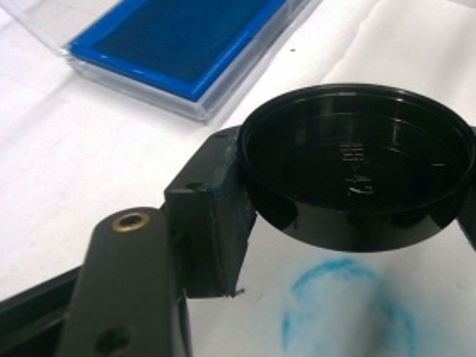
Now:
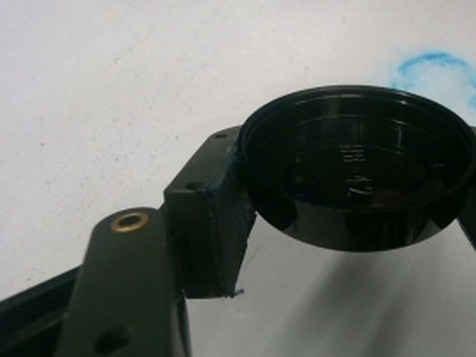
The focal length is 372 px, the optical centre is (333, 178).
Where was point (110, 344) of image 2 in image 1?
on the gripper
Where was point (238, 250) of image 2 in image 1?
on the gripper
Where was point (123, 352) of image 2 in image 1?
on the gripper
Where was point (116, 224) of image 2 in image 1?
on the gripper
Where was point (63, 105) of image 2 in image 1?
out of view
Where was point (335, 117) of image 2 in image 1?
moved
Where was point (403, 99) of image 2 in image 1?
on the gripper
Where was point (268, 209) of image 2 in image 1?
on the gripper
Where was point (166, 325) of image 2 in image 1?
on the gripper
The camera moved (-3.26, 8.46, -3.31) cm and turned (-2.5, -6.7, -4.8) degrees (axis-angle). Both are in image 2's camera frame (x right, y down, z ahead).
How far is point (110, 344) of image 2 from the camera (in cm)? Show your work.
Same point in image 1: it moves with the camera, so can't triangulate
Depth ≈ 4.8 cm
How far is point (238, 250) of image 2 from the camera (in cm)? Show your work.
Same point in image 1: it moves with the camera, so can't triangulate
Depth ≈ 8.2 cm
